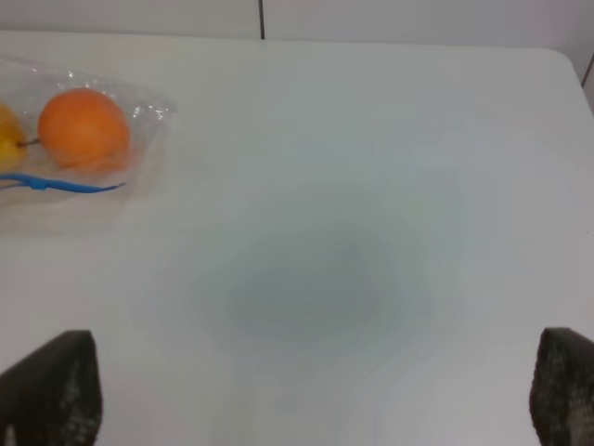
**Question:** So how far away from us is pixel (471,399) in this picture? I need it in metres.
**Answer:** about 0.367 metres

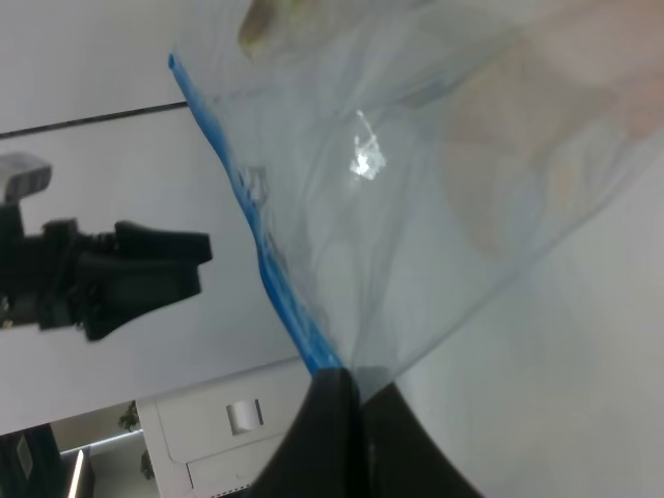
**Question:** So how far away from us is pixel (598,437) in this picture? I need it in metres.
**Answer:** about 0.270 metres

